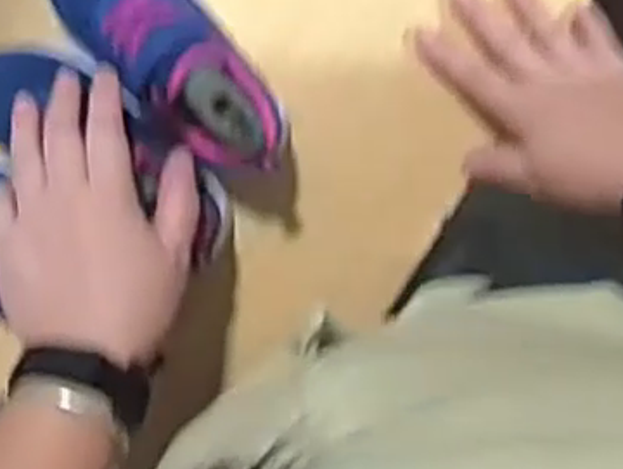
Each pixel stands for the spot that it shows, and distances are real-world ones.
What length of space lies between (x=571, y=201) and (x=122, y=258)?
0.246 metres

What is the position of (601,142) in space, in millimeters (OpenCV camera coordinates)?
(159, -51, 602)

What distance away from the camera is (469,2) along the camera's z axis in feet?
2.165

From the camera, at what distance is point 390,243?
662 millimetres

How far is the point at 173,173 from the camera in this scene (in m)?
0.574

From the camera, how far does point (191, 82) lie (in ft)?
1.869

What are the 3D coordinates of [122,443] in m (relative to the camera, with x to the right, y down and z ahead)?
(-0.092, 0.101, 0.520)

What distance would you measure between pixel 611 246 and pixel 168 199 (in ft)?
0.819

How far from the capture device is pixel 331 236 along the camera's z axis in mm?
662

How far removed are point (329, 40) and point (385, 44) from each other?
3.4 centimetres

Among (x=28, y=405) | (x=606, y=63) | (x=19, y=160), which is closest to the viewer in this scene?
(x=28, y=405)

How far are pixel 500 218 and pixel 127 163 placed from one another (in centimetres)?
23.2

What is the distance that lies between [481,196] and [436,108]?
2.40 inches

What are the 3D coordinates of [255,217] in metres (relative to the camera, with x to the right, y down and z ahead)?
(-0.035, -0.011, 0.666)

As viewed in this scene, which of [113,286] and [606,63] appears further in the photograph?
[606,63]

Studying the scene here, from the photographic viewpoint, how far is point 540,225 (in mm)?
641

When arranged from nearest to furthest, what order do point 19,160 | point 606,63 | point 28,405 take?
point 28,405 < point 19,160 < point 606,63

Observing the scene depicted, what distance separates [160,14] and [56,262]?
0.153 meters

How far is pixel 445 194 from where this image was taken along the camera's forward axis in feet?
2.203

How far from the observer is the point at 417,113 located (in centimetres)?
66.7

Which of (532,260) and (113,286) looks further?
(532,260)

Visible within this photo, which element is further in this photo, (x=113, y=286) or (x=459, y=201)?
(x=459, y=201)

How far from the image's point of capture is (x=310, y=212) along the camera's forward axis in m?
0.663
